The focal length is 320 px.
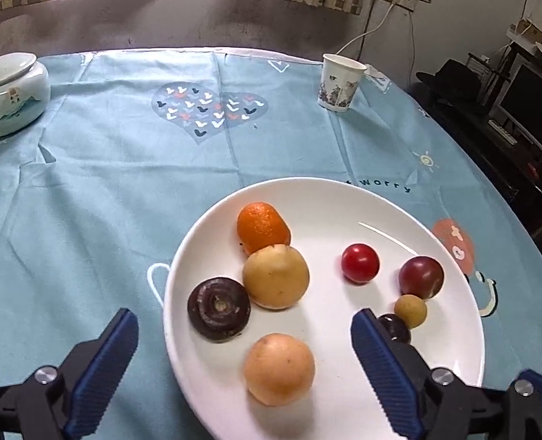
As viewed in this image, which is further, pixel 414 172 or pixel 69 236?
pixel 414 172

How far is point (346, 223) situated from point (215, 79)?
0.329 m

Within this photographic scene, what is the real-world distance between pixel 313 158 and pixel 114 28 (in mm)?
895

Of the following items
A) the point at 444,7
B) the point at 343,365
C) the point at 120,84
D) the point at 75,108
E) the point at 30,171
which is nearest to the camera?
the point at 343,365

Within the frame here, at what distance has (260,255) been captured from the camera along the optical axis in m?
0.205

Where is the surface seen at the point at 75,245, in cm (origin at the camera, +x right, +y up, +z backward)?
(-16.0, -2.0, -22.3)

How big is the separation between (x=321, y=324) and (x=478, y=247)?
0.253 meters

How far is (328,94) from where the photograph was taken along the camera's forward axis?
47.5 centimetres

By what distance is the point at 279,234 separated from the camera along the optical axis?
8.93 inches

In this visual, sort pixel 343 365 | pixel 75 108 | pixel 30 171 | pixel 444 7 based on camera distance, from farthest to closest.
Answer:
pixel 444 7, pixel 75 108, pixel 30 171, pixel 343 365

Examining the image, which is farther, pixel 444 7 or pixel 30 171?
pixel 444 7

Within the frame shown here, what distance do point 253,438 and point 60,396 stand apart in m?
0.128

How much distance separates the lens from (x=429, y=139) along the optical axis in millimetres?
479

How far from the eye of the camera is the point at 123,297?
20.6 centimetres

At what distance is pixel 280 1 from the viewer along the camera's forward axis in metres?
0.894

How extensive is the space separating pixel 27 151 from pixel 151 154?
15.6 centimetres

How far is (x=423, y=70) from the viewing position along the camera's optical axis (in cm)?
119.6

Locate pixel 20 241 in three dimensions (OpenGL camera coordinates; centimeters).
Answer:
(-21.4, -1.8, -20.9)

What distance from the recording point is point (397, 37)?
1065 mm

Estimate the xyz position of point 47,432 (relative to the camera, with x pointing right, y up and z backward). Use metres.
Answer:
(-0.048, -0.047, -0.044)

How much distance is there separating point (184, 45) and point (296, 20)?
404mm

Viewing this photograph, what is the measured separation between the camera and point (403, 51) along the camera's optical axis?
111.5 cm

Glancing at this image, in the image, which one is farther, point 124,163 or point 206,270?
point 124,163
